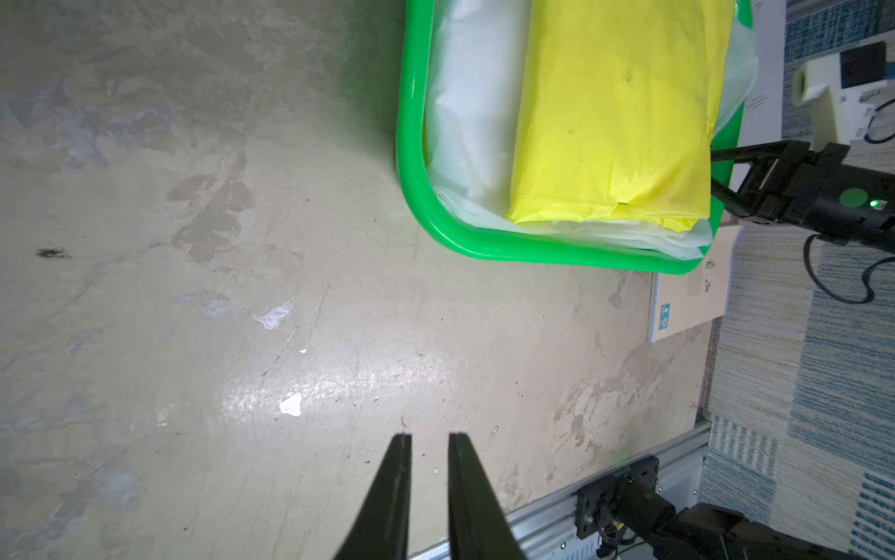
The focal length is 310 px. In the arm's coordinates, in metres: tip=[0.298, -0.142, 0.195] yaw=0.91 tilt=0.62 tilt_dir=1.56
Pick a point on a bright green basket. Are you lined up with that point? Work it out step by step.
Bright green basket: pixel (483, 243)
Spot straight below the gripper: (326, 318)
Gap right in the image: about 0.075 m
Gap up in the image: about 0.057 m
Image right, in the arm's axes = (cos(yaw), sin(yaw)) = (cos(0.91), sin(0.91)) = (0.614, 0.790)
Image up, in the arm's axes = (-sin(yaw), cos(yaw)) = (-0.790, 0.614)
Move = gap right * image right + gap up * image up = 0.075 * (0.614, 0.790) + 0.057 * (-0.790, 0.614) = (0.001, 0.094) m
Target = tip + move = (0.298, -0.142) + (0.001, 0.094) = (0.299, -0.048) m
Length of the move = sqrt(0.001^2 + 0.094^2) = 0.094 m
Lined up (within 0.02 m)? 0.094 >= 0.02, so no
